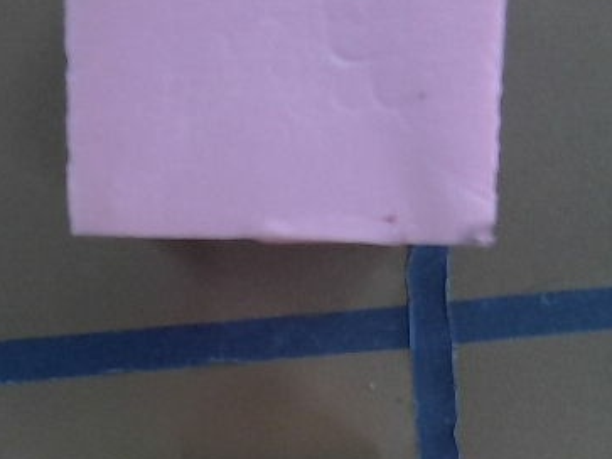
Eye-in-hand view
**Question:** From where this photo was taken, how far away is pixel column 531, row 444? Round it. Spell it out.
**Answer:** Eighteen centimetres

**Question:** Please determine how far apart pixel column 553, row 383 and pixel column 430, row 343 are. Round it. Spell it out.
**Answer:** Three centimetres

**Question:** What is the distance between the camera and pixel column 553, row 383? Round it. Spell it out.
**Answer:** Eighteen centimetres

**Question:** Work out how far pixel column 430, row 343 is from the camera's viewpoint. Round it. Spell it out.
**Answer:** Eighteen centimetres

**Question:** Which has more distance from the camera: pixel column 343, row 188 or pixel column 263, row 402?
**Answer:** Pixel column 263, row 402

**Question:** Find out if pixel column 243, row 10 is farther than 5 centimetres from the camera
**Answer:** Yes

